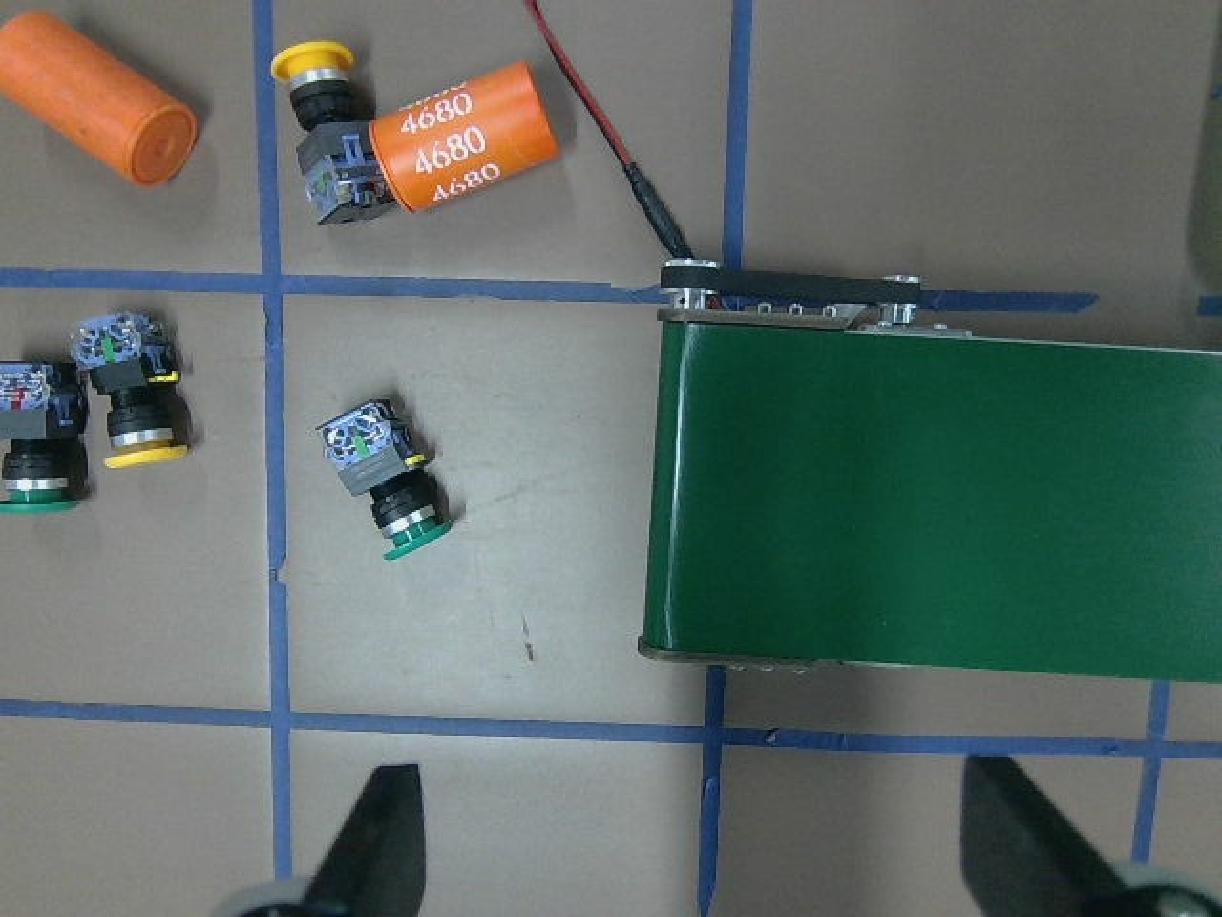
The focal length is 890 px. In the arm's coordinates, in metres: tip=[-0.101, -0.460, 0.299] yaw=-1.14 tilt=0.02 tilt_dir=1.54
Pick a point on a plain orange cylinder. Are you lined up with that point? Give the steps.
Plain orange cylinder: pixel (58, 75)
Spot straight below the gripper: (657, 531)
Offset right in the picture ≈ -0.274 m
Offset up in the picture ≈ 0.217 m
Picture right, in the arm's axes = (cos(yaw), sin(yaw)) = (cos(-1.14), sin(-1.14)) = (0.418, -0.909)
Picture up, in the arm's axes = (-sin(yaw), cos(yaw)) = (0.909, 0.418)
Move = offset right × picture right + offset up × picture up = -0.274 × (0.418, -0.909) + 0.217 × (0.909, 0.418) = (0.083, 0.340) m
Goal = tip + move = (-0.101, -0.460) + (0.083, 0.340) = (-0.018, -0.120) m
Length of the move = √(0.083² + 0.340²) = 0.350 m
Lined up (within 0.02 m)? 0.350 ≥ 0.02, so no
